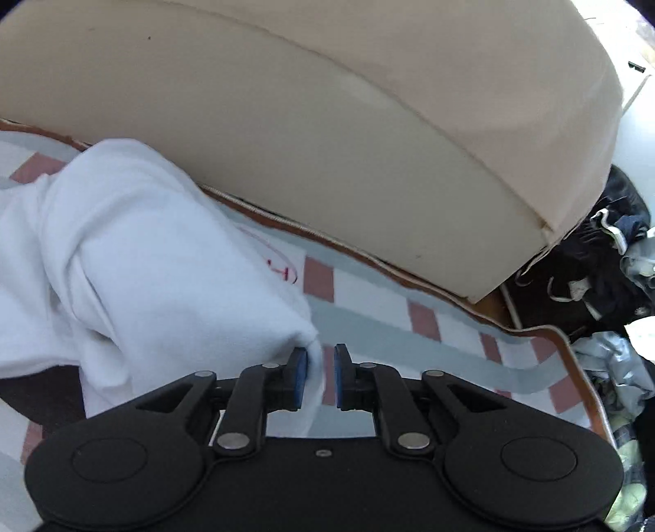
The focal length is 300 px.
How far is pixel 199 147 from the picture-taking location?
34.0 centimetres

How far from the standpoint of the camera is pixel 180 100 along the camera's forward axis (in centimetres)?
29.0

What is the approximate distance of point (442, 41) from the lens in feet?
0.776

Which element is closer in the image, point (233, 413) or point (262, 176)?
point (233, 413)

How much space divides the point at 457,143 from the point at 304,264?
0.832 feet

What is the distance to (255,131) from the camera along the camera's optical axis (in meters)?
0.331

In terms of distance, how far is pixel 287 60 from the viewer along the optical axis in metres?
0.266

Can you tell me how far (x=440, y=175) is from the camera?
0.363 m

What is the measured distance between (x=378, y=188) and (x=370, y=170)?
0.030m

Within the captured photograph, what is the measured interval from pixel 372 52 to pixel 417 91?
0.072 m

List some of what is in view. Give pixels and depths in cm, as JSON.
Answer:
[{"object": "beige cushion", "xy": [327, 143], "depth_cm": 34.4}, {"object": "blanket", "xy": [409, 339], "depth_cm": 35.7}]

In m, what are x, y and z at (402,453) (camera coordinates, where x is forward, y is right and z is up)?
(0.052, 0.017, -0.034)

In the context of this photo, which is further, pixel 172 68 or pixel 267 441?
pixel 172 68

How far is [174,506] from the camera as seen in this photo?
35 millimetres

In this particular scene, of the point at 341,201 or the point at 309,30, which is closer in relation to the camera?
the point at 309,30

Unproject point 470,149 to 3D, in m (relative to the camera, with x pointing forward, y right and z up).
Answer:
(0.333, 0.203, 0.179)

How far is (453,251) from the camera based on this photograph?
1.456 ft

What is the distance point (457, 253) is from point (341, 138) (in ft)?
0.849
